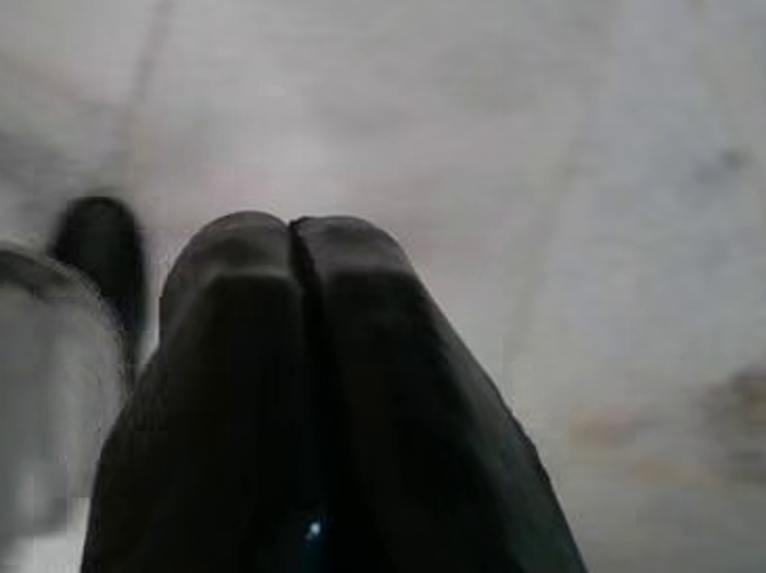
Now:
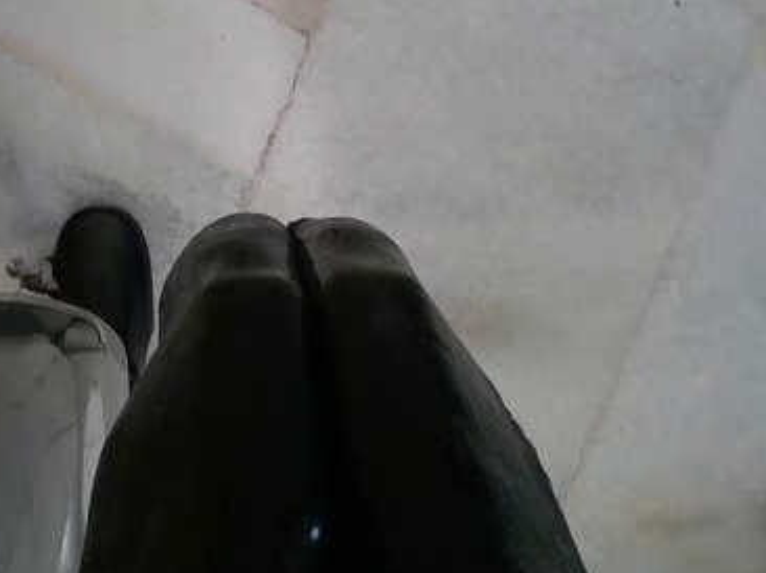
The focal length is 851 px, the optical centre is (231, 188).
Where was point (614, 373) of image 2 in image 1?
[531, 278]
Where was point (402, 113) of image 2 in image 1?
[280, 29]
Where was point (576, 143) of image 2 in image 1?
[466, 43]
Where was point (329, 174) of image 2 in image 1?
[211, 98]
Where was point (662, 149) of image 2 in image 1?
[557, 41]
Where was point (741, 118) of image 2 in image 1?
[639, 1]
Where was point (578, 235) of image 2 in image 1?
[478, 138]
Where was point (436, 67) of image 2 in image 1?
out of view
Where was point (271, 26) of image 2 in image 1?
out of view
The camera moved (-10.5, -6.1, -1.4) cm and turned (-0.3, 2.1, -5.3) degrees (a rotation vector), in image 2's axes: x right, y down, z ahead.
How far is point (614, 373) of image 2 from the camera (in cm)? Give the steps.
In image 1: (531, 278)
Lens distortion: small
With the camera's turn undone = (531, 278) rotated by (0.3, -2.1, 5.3) degrees = (487, 298)
Parallax in x = 487 - 614 = -127 px
Pixels from centre = 487 - 231 = 256 px
Depth = (focal length * move right - pixels from centre * move ahead) / parallax = (851 * (-10.5) - 256 * (-1.4)) / (-127) = (-8935.5 - (-358.4)) / (-127) = -8577.1 / (-127) = 67.5 cm
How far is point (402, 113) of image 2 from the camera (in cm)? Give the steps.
In image 1: (280, 29)
Lens distortion: small
With the camera's turn undone = (280, 29) rotated by (0.3, -2.1, 5.3) degrees = (263, 28)
Parallax in x = 263 - 402 = -139 px
Pixels from centre = 263 - 231 = 32 px
Depth = (focal length * move right - pixels from centre * move ahead) / parallax = (851 * (-10.5) - 32 * (-1.4)) / (-139) = (-8935.5 - (-44.8)) / (-139) = -8890.7 / (-139) = 64.0 cm
